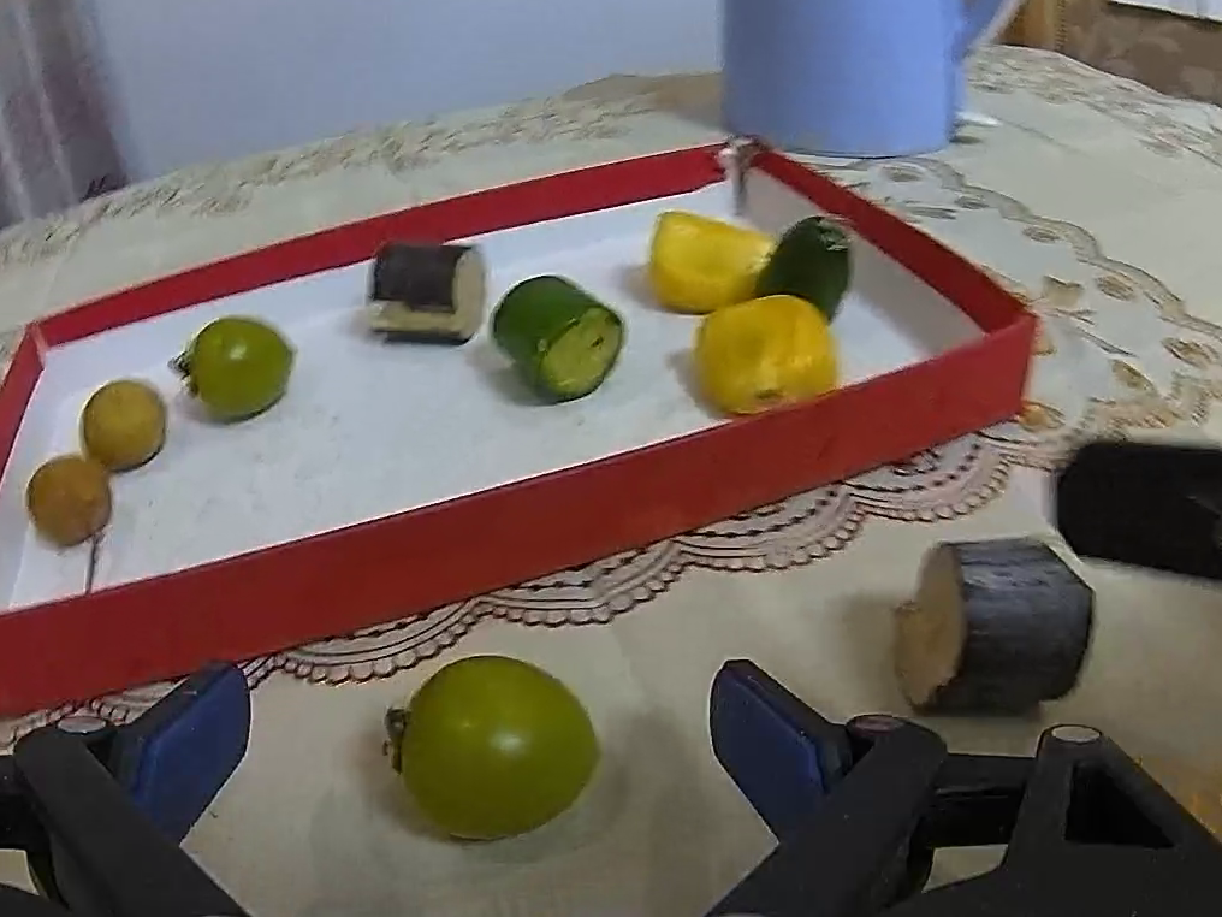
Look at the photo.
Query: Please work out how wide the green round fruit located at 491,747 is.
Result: The estimated width of the green round fruit located at 491,747 is 3.5 cm.
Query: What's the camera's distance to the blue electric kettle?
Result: The range from the camera to the blue electric kettle is 43.2 cm.
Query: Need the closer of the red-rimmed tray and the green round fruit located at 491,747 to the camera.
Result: Depth-wise, of the red-rimmed tray and the green round fruit located at 491,747, the nearer is the green round fruit.
